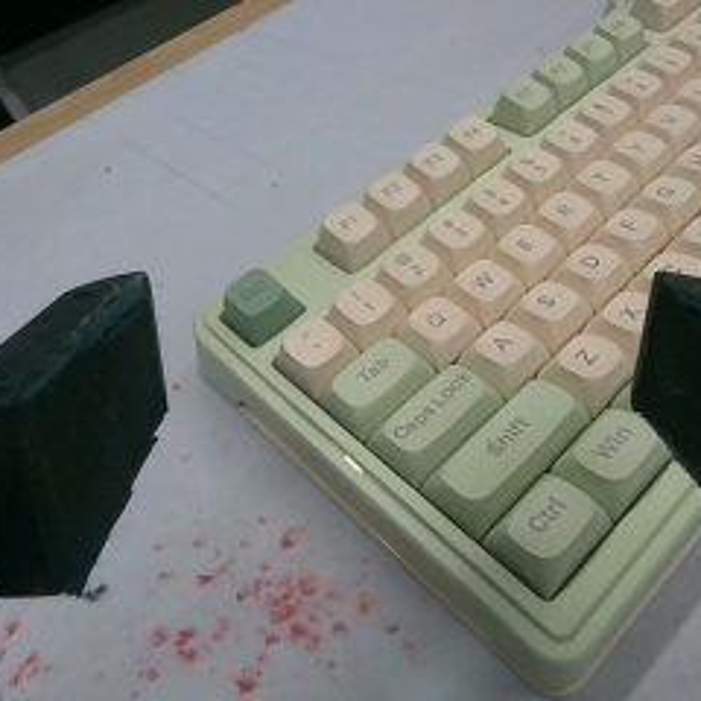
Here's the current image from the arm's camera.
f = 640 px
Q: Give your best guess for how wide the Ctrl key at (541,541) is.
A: about 2.2 cm
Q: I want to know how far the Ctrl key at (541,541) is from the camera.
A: about 13.0 cm
